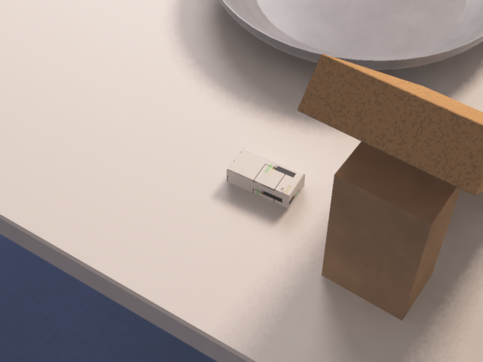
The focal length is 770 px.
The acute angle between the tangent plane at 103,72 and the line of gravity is 90°.
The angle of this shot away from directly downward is 39°.
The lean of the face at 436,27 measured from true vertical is 90°.
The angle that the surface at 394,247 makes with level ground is 90°.
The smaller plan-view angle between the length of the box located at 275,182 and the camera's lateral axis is 30°.
